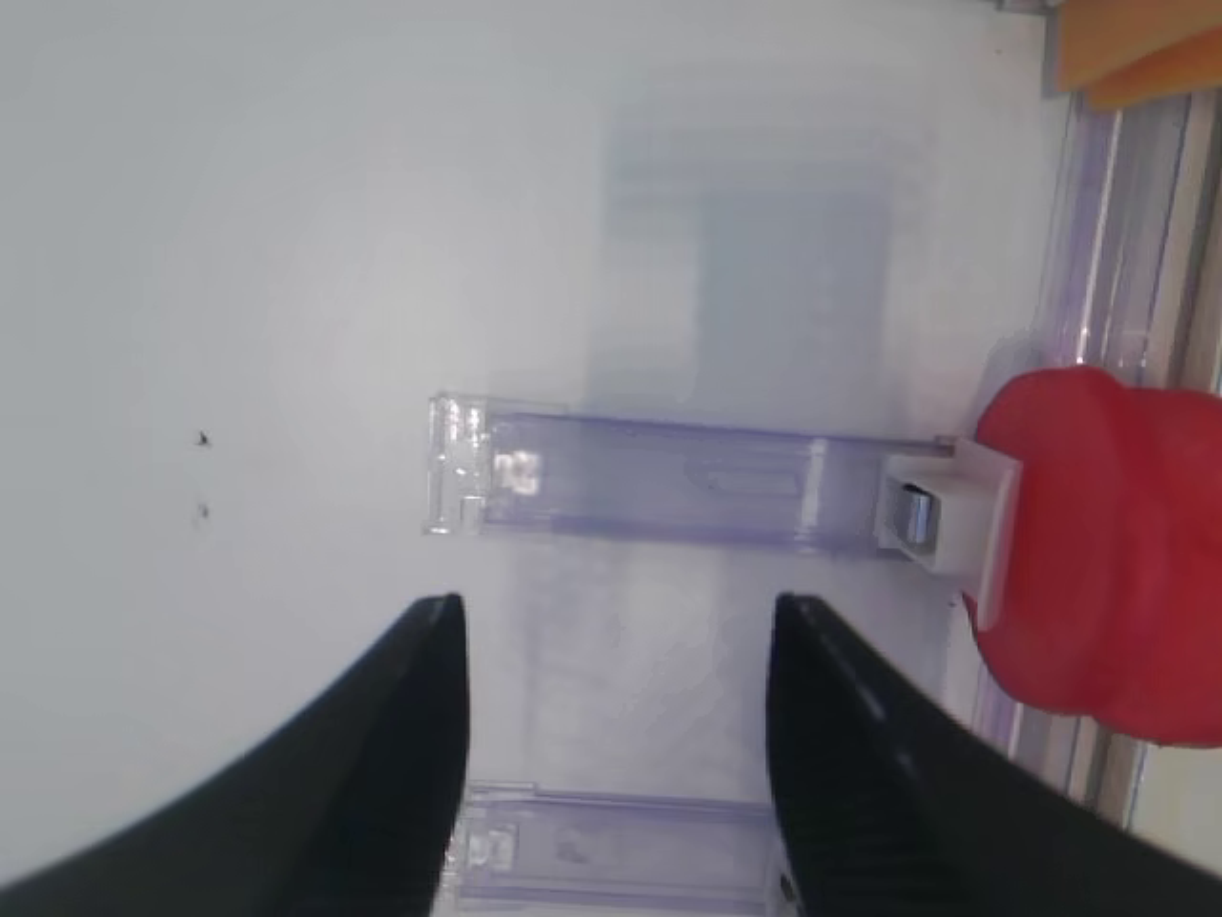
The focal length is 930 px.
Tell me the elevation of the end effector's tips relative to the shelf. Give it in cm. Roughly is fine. 14
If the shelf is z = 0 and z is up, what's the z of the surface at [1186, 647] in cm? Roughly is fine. 7
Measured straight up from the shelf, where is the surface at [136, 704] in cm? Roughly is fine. 0
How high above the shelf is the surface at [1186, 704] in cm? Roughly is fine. 7
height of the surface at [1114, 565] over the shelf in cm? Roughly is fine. 8
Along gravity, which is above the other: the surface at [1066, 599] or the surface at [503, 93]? surface at [1066, 599]
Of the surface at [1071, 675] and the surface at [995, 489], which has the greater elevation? surface at [1071, 675]
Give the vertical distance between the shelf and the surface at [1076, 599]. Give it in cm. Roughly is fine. 7
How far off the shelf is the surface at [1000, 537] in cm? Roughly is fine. 5
